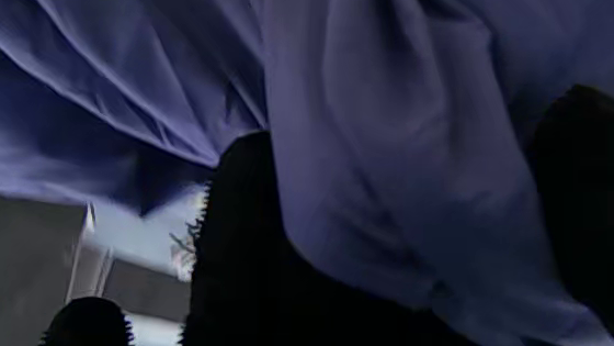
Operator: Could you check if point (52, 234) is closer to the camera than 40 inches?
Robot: yes
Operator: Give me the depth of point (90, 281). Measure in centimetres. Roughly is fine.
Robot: 59 centimetres
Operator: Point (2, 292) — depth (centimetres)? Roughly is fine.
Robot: 53 centimetres
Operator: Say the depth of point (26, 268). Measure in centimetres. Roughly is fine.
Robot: 54 centimetres
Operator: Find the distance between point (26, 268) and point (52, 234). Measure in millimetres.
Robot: 36 millimetres
